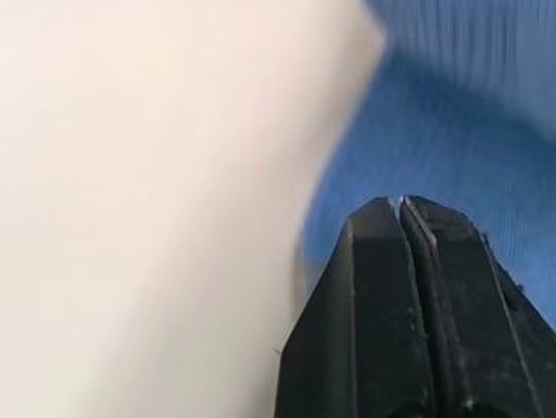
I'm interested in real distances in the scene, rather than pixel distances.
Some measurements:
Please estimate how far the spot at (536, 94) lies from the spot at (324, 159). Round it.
about 8 centimetres
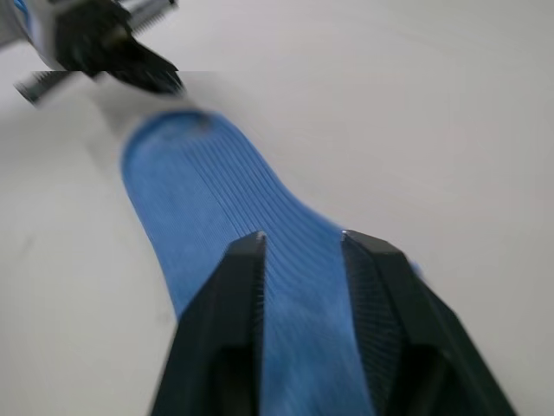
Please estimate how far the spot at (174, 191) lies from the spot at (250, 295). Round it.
about 15 centimetres
